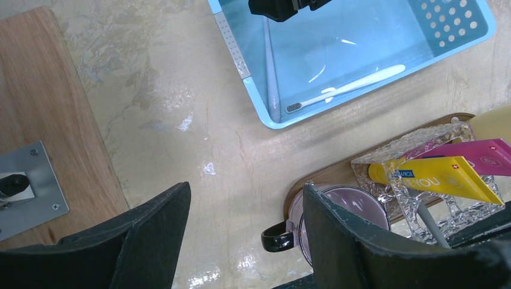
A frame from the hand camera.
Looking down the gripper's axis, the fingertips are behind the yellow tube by four centimetres.
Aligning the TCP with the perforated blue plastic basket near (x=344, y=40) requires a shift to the right.
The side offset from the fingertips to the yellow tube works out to sixteen centimetres right.
